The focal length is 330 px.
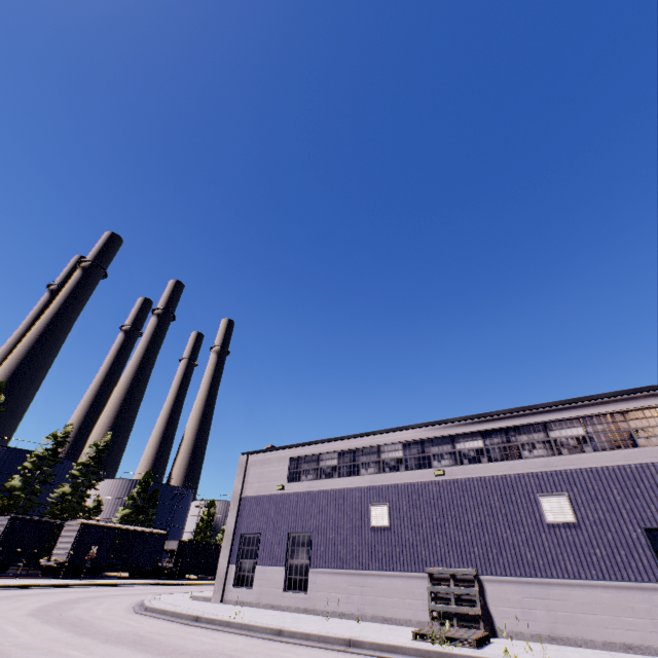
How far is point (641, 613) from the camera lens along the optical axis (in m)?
10.1

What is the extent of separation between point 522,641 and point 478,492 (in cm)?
461

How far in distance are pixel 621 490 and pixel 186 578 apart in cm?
5313

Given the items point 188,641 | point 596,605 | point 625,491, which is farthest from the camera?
point 625,491

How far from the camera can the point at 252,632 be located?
11383 millimetres

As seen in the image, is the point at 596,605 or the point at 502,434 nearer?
the point at 596,605

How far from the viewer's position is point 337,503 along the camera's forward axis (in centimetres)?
1716

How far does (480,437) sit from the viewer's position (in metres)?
15.3

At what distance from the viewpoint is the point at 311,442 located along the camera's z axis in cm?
1991

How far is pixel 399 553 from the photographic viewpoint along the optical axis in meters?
14.5

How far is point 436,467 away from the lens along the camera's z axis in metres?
15.7

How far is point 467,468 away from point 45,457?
50.7 m

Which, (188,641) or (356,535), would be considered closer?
(188,641)

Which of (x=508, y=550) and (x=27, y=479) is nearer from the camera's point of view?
(x=508, y=550)

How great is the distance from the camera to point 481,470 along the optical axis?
47.4 feet

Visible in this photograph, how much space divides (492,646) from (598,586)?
4206 mm

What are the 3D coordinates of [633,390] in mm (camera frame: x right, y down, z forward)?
(12038, 2416, 12992)

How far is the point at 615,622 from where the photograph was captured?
406 inches

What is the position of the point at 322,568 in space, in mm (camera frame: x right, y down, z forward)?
(-321, 11494, 15820)

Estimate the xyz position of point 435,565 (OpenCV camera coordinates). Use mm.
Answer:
(4379, 9752, 13539)

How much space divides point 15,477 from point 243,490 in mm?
42285

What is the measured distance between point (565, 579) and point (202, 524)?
64.7 meters

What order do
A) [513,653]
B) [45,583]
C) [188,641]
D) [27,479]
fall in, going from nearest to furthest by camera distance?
1. [513,653]
2. [188,641]
3. [45,583]
4. [27,479]
